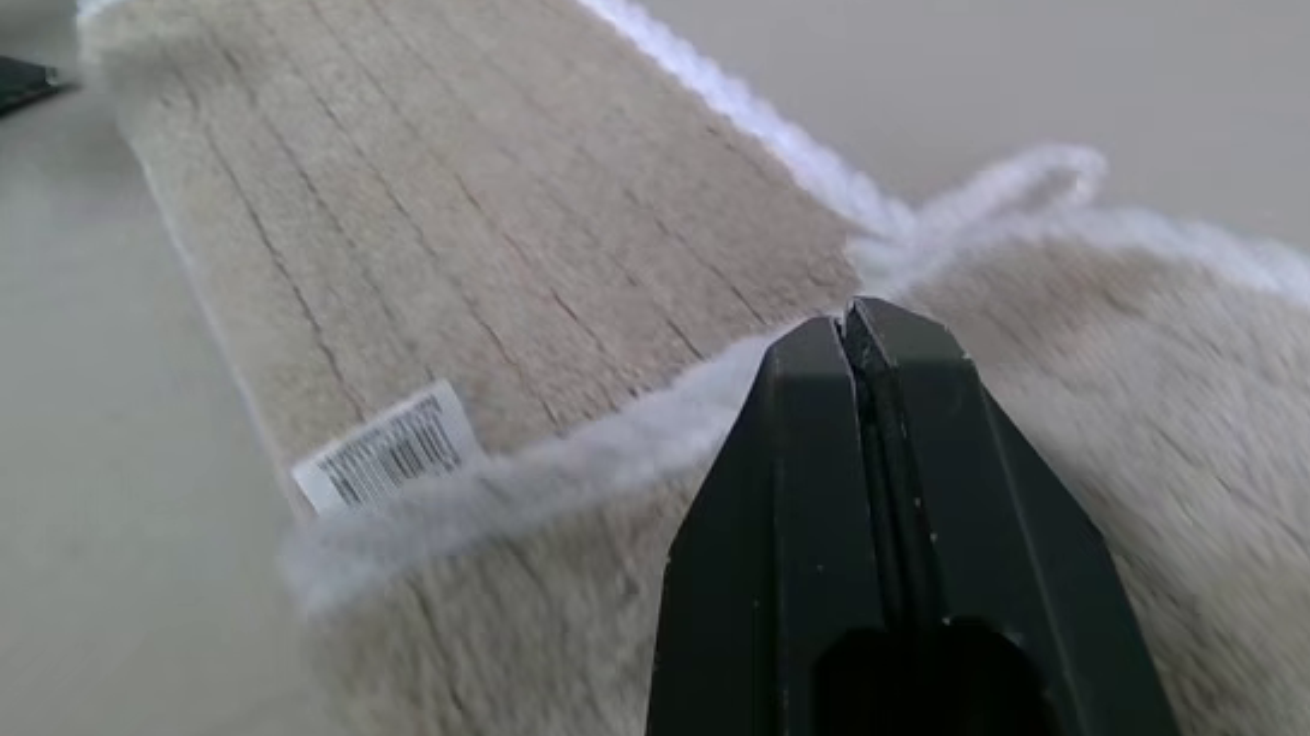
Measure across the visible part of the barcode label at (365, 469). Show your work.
Physical size ≈ 2.1 cm
Edge pixels: (309, 501), (464, 415)
Size in the image = √((464 − 309)² + (501 − 415)²) = 177 px
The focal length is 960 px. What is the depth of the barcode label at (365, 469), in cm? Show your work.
Depth = focal length × physical size ÷ size in the image = 960 × 2.1 ÷ 177 = 11.4 cm
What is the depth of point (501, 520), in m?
0.100
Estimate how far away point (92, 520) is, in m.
0.138
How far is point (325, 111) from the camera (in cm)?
18.8
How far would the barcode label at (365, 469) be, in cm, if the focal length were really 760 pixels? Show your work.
Depth = focal length × physical size ÷ size in the image = 760 × 2.1 ÷ 177 = 9.0 cm
